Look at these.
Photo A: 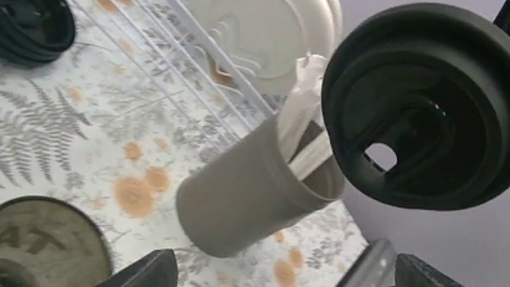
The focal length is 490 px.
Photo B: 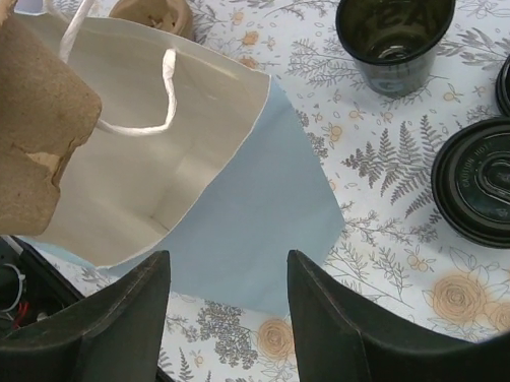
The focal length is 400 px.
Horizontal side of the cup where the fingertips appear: left
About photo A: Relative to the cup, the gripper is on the right.
